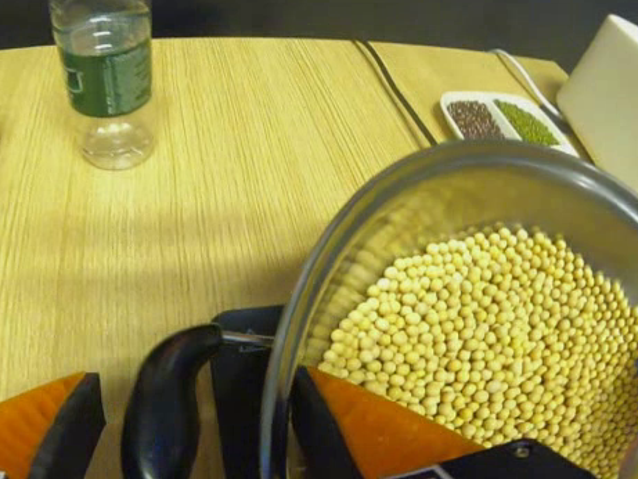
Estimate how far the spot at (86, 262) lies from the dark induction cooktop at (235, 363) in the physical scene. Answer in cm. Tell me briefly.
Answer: Somewhere around 10.8 cm.
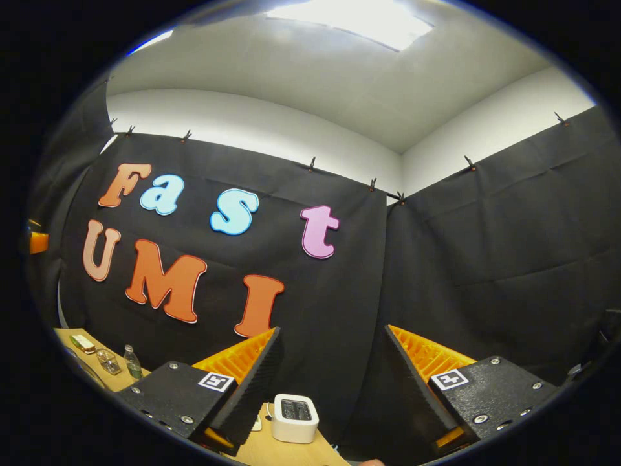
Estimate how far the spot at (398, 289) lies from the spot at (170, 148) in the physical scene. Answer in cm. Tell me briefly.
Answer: Somewhere around 151.7 cm.
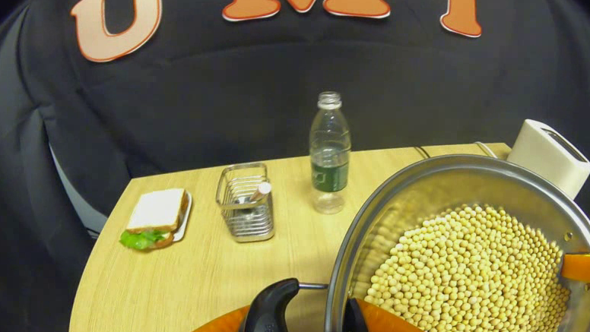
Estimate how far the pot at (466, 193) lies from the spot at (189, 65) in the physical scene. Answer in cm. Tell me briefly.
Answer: Somewhere around 52.7 cm.
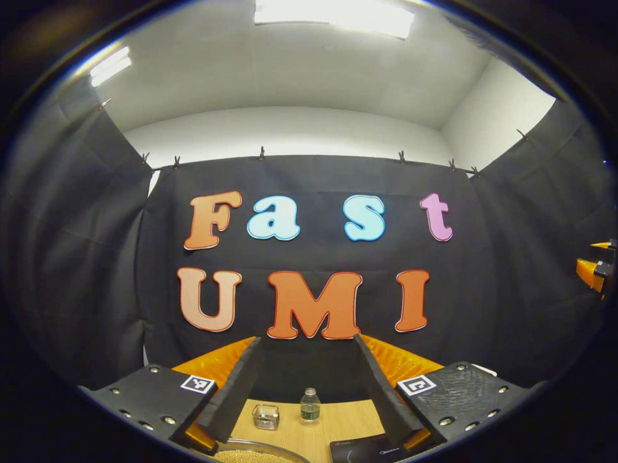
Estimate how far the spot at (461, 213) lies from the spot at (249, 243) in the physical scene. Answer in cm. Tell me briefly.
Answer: Somewhere around 103.4 cm.
